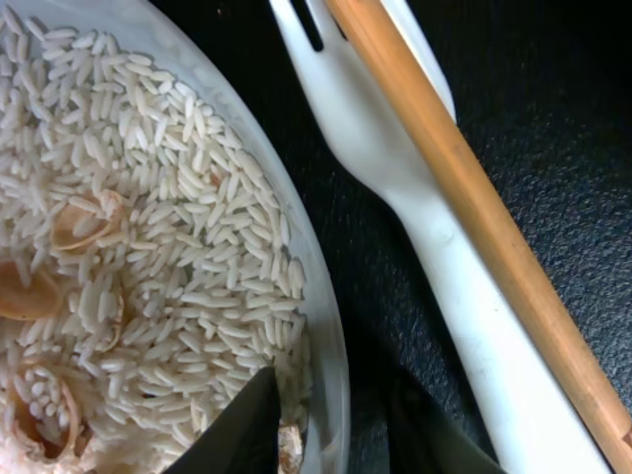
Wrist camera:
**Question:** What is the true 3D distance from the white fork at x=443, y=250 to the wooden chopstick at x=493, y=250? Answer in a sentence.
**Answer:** Taking depth into account, the white fork at x=443, y=250 and the wooden chopstick at x=493, y=250 are 0.9 cm apart.

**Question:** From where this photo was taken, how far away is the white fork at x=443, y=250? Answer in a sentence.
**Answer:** In camera coordinates, the white fork at x=443, y=250 has a depth of 7.9 cm.

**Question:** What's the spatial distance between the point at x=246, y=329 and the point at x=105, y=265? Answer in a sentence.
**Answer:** Taking depth into account, the point at x=246, y=329 and the point at x=105, y=265 are 3.3 cm apart.

